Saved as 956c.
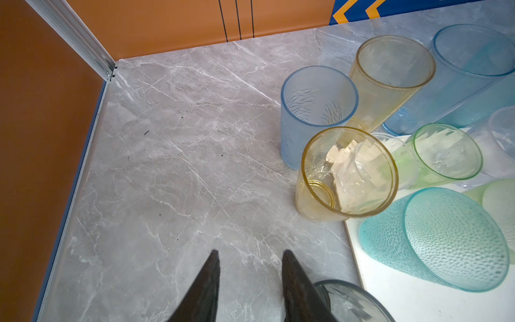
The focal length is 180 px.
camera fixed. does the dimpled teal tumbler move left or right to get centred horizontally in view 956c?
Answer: Left.
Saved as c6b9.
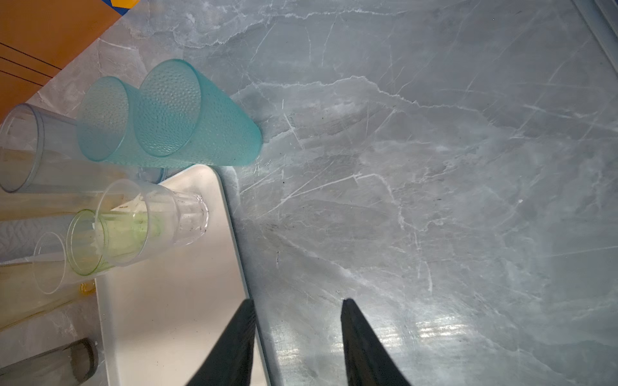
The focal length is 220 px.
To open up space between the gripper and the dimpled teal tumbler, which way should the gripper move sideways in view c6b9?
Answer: Right.
